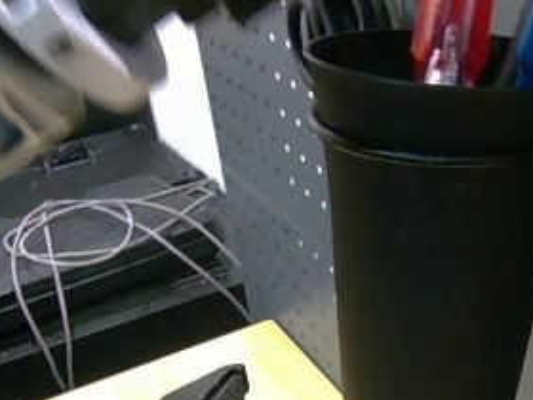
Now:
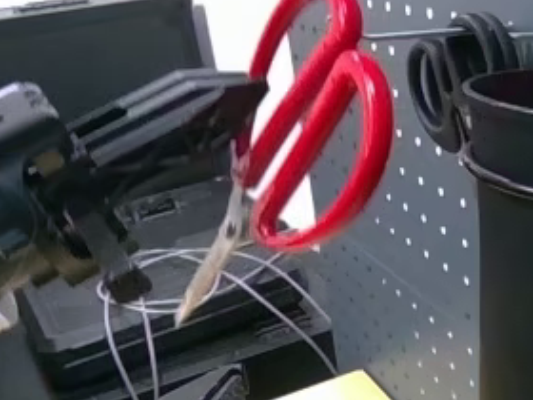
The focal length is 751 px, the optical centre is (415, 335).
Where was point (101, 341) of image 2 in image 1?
[9, 295]
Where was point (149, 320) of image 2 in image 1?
[59, 273]
